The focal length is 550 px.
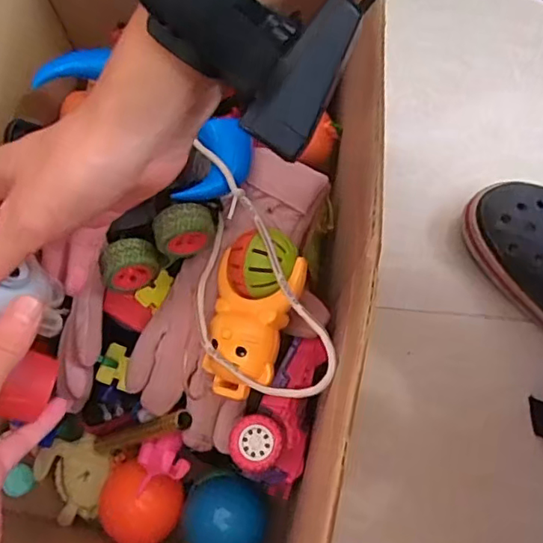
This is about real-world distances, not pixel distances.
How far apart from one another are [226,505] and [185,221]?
0.218 metres

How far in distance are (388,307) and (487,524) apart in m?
0.203

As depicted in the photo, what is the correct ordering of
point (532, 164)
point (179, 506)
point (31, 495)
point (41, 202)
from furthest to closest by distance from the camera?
point (532, 164) > point (31, 495) > point (179, 506) > point (41, 202)

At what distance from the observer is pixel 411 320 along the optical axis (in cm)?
51.2

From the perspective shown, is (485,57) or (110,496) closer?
(110,496)

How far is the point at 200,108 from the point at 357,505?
376 millimetres

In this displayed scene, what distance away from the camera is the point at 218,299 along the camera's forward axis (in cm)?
37.1

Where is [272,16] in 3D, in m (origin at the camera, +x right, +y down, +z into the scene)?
(0.000, -0.108, 0.232)

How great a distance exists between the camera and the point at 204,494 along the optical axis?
1.382 feet

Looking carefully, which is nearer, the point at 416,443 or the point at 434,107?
the point at 416,443

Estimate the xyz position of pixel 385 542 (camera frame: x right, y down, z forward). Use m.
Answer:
(0.097, 0.231, 0.468)

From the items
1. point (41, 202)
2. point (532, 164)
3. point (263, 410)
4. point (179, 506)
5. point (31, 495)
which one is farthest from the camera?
point (532, 164)

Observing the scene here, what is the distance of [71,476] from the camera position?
0.453 m

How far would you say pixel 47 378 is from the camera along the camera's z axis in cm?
32.0

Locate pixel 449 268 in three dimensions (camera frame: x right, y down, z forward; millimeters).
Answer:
(168, -3, 519)

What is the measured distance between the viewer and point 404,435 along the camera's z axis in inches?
19.62

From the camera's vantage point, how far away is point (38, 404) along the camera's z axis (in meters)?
0.312

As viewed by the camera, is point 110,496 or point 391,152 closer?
point 110,496

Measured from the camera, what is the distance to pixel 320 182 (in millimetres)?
414

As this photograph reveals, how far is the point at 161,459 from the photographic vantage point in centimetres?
40.1

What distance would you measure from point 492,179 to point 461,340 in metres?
0.166

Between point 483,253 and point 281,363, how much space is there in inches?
9.32

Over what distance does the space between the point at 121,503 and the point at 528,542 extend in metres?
0.336
